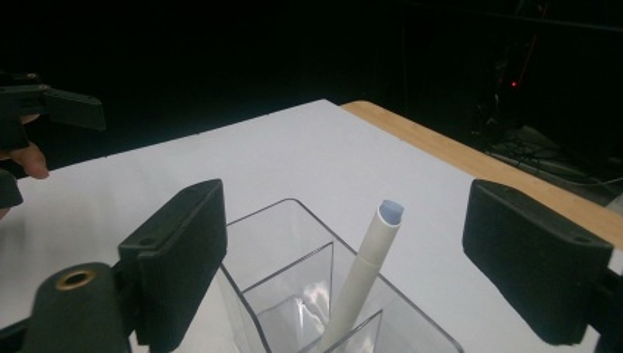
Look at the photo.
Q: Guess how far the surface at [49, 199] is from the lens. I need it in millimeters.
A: 369 mm.
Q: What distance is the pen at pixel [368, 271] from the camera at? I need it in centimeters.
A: 15.3 cm.
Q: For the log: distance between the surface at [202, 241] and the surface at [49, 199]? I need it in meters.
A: 0.402 m.
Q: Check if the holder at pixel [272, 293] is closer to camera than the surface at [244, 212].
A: Yes.
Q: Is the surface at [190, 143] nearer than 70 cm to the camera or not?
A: Yes.
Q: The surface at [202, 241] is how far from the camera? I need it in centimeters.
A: 7.8 cm.
